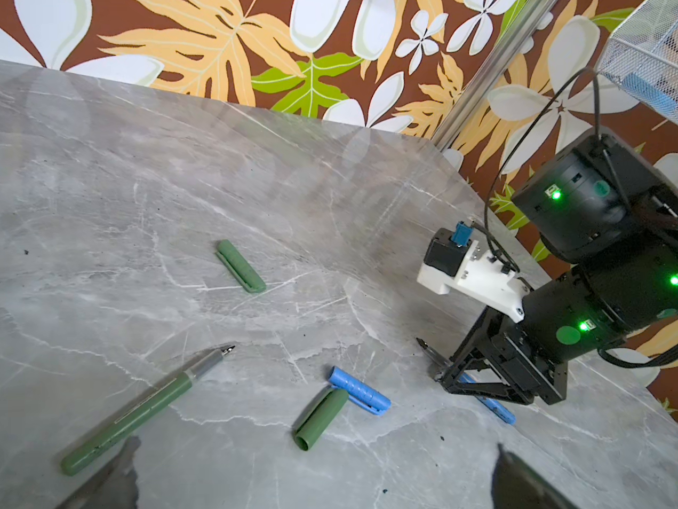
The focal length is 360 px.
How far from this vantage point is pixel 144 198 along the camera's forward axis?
0.33m

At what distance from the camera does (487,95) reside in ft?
2.61

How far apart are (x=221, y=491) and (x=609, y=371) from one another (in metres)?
0.58

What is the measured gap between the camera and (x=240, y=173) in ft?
1.41

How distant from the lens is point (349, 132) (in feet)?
2.15

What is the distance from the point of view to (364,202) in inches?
20.67

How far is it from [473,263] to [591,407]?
305mm

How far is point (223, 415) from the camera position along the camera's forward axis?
0.24 m

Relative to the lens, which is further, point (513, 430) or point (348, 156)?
point (348, 156)

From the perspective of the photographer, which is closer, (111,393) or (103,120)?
(111,393)

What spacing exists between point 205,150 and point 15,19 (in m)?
0.21

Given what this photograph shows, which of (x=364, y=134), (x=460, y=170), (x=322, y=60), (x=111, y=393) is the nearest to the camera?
(x=111, y=393)

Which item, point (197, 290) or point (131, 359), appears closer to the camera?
point (131, 359)

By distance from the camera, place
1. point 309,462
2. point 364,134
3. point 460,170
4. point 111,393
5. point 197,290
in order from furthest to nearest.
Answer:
point 460,170 > point 364,134 > point 197,290 > point 309,462 > point 111,393

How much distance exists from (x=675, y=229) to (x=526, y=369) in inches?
4.98

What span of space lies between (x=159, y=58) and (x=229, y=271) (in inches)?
11.42

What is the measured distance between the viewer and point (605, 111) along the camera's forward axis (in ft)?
2.12

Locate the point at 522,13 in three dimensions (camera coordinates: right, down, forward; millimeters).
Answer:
(331, -410, 705)

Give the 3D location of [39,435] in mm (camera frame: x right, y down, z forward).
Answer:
(-170, 96, 187)

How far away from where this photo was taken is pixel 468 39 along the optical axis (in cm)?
69.3

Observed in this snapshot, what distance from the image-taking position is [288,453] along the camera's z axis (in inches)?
9.83

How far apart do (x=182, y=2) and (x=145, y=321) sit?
352 millimetres

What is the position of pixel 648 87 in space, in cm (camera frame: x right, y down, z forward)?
(41.5, -20.9, 53.0)
